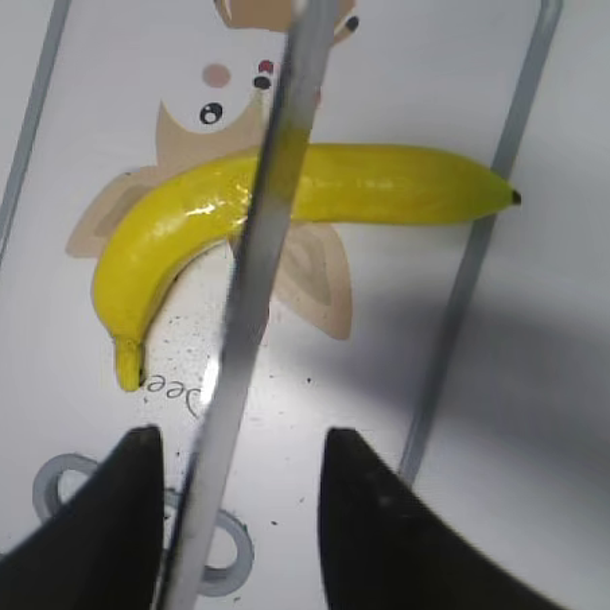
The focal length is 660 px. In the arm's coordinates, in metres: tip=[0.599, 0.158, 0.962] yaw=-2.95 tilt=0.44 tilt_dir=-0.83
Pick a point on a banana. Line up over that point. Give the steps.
Banana: pixel (388, 189)
Spot straight below the gripper: (330, 371)
Offset right in the picture ≈ 0.024 m
Offset up in the picture ≈ 0.078 m
Picture right, in the arm's axes = (cos(yaw), sin(yaw)) = (cos(-2.95), sin(-2.95)) = (-0.982, -0.190)
Picture up, in the arm's axes = (-sin(yaw), cos(yaw)) = (0.190, -0.982)
Move = offset right · picture right + offset up · picture up = 0.024 · (-0.982, -0.190) + 0.078 · (0.190, -0.982) = (-0.009, -0.081) m
Target = tip + move = (0.599, 0.158) + (-0.009, -0.081) = (0.590, 0.077) m
Distance to move = √((-0.009)² + (-0.081)²) = 0.081 m
Lined up before moving (within 0.02 m)? 0.081 ≥ 0.02, so no
